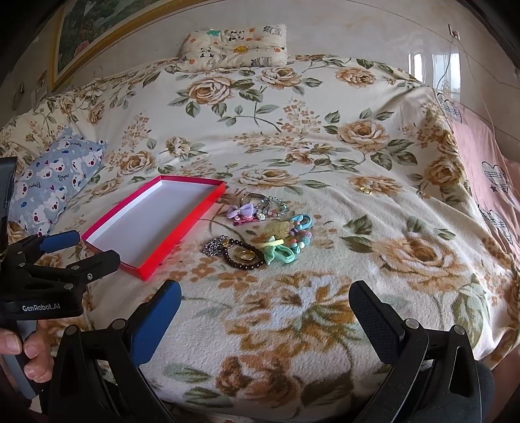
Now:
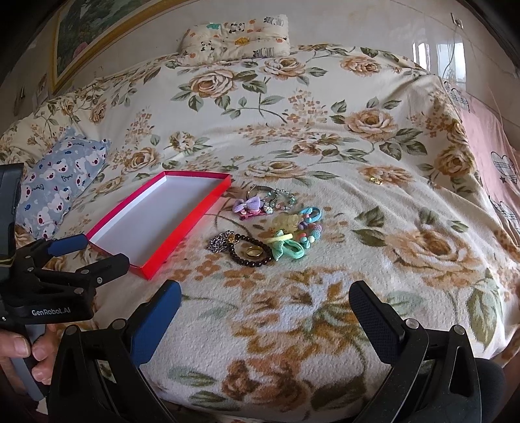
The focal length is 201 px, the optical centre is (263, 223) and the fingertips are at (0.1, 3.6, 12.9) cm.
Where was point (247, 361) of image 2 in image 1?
[240, 358]
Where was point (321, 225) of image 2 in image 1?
[311, 231]
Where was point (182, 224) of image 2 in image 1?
[177, 228]
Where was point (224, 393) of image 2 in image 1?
[218, 389]
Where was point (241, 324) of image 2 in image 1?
[235, 323]
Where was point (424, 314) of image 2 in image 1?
[409, 315]
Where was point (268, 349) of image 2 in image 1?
[260, 346]
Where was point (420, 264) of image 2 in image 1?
[405, 269]
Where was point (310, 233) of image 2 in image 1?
[300, 239]
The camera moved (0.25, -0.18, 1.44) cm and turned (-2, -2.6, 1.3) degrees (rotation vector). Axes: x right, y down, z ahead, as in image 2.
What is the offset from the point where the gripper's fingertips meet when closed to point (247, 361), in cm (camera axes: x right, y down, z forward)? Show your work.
Match in image 1: (240, 358)
Lens distortion: too large to triangulate
Depth by eye ~ 14.8 cm
Right of the camera ~ -1.4 cm
Down from the camera ~ 12.3 cm
From the fingertips = (right, down, depth) - fingertips = (-1.4, 12.3, 14.8) - (0.1, 3.6, 12.9) = (-1.5, 8.7, 1.9) cm
Between the fingers? no
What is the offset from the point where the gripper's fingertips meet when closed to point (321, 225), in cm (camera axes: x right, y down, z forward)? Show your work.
Match in image 1: (311, 231)
Lens distortion: small
Without the rotation = (311, 231) rotated by (2, 2.6, -1.3) degrees = (321, 223)
Parallax in y = 223 - 225 = -2 px, too small to triangulate
Depth by eye ~ 29.0 cm
Right of the camera ~ 8.6 cm
Down from the camera ~ 0.3 cm
From the fingertips = (right, down, depth) - fingertips = (8.6, 0.3, 29.0) - (0.1, 3.6, 12.9) = (8.5, -3.3, 16.1) cm
Between the fingers? no
